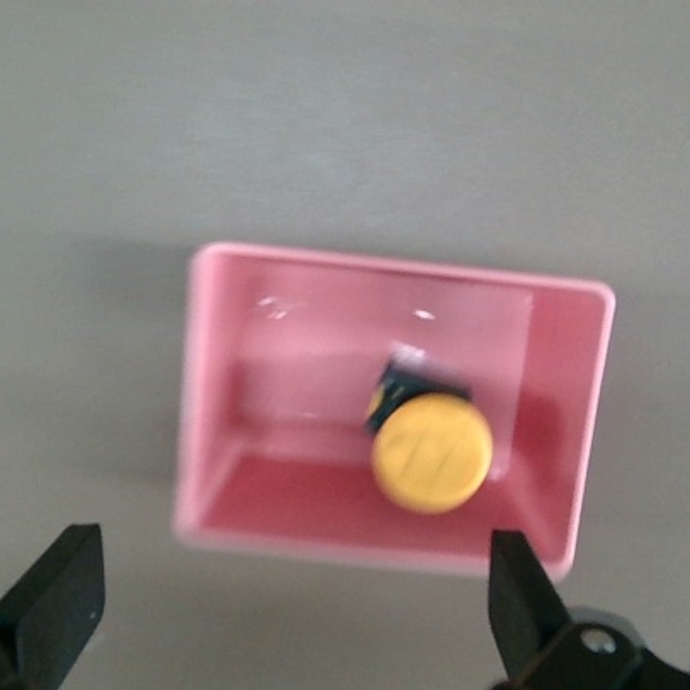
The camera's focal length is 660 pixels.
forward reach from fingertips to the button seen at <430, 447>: 6.2 centimeters.
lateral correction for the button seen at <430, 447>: Right.
